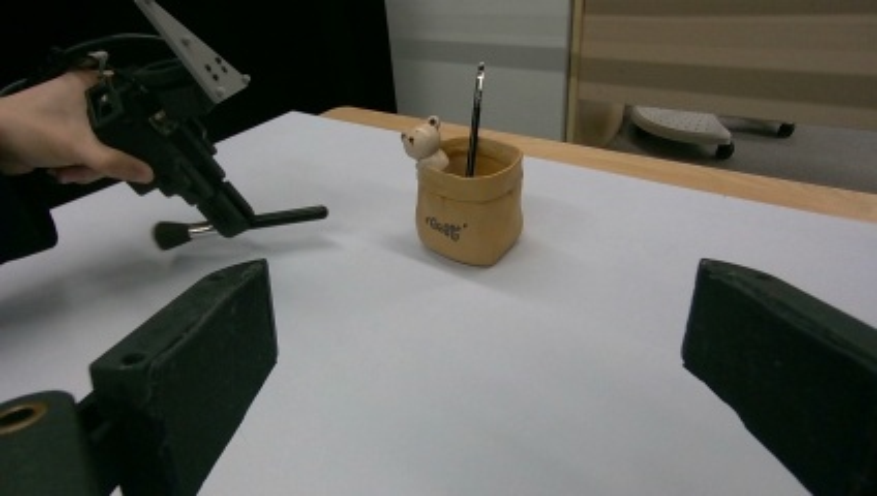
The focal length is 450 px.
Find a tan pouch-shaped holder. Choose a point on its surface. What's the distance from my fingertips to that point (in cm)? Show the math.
Where the fingertips would meet: pixel (473, 274), depth ~ 11.2 cm
Tan pouch-shaped holder: pixel (470, 218), depth ~ 31.7 cm
Ahead = object depth - fingertip depth = 31.7 - 11.2 = 20.5 cm
Right of the fingertips ~ 1.4 cm
Down from the fingertips ~ -2.7 cm
Straight-line distance = sqrt(ahead**2 + right**2 + down**2) = sqrt(20.5**2 + 1.4**2 + (-2.7)**2) = 20.7 cm
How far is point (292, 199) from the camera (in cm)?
46.6
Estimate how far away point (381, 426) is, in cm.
23.8
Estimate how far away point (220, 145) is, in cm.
62.3
